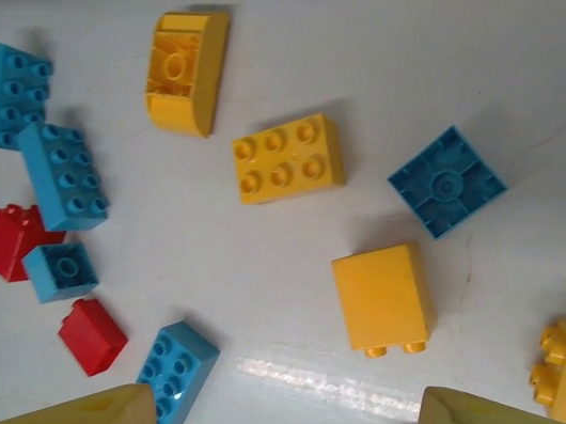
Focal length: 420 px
If the image were spun half a turn in its own plane, would the yellow six-stud brick at column 289, row 159 lie to the right or left of the blue square brick at column 446, row 179?
right
If this photo were rotated 90 degrees counterclockwise, would the blue square brick at column 446, row 179 end up nearer the top or bottom?
top
Turn this photo upside down. Is the gripper then to the right or left of the long blue brick at column 63, row 174?
left
To crop this photo so the yellow six-stud brick at column 289, row 159 stays in but the long blue brick at column 63, row 174 is cut off, which side should I trim from, right or left?
left
